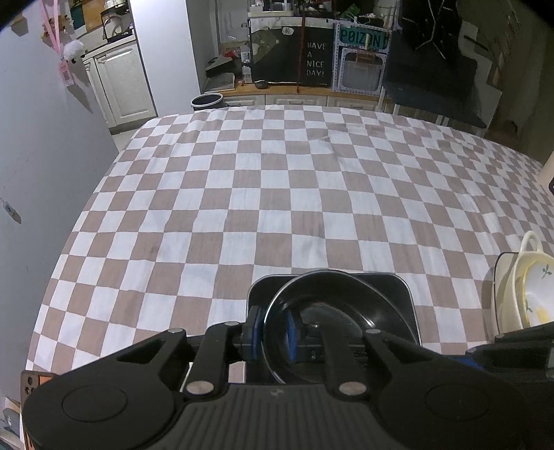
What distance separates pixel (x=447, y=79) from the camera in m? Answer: Approximately 1.26 m.
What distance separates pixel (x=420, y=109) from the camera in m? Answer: Approximately 1.29 m.
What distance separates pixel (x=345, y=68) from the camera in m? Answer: Approximately 1.45 m.
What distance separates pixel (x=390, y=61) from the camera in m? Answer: Approximately 1.28 m.
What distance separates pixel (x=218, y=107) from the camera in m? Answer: Approximately 1.59 m.
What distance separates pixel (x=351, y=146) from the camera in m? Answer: Approximately 0.39 m.
